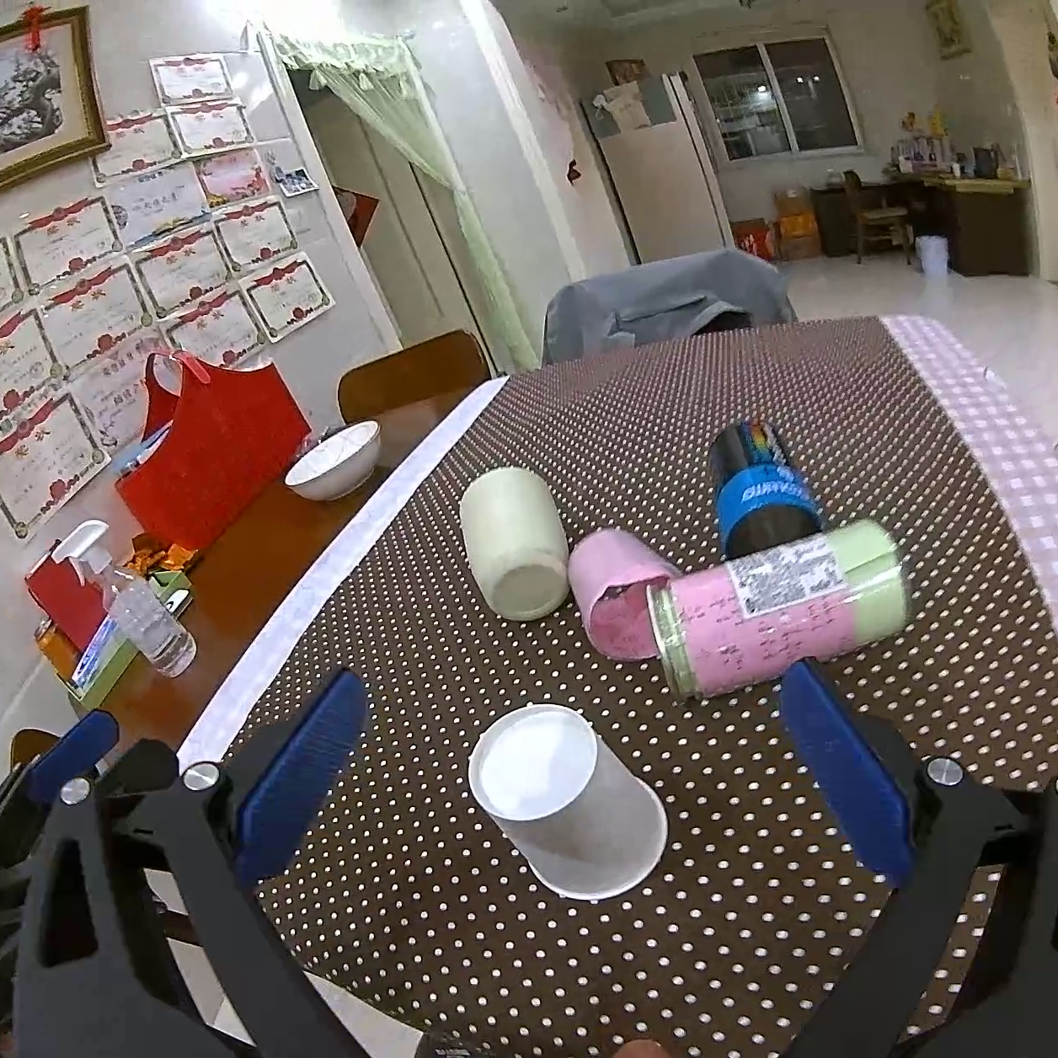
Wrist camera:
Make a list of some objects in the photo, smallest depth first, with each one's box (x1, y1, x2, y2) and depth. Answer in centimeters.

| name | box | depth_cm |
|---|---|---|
| white cup | [469, 704, 667, 900] | 17.2 |
| black bottle | [709, 421, 822, 559] | 29.6 |
| pink cup | [568, 528, 680, 660] | 30.1 |
| white cup | [460, 467, 569, 621] | 34.5 |
| white bowl | [285, 421, 381, 501] | 67.0 |
| red bag | [116, 350, 309, 550] | 85.1 |
| brown wooden chair | [338, 330, 490, 422] | 107.8 |
| white trash bin | [916, 235, 949, 279] | 256.8 |
| refrigerator | [582, 73, 734, 262] | 303.7 |
| brown wooden chair | [844, 170, 912, 264] | 317.0 |

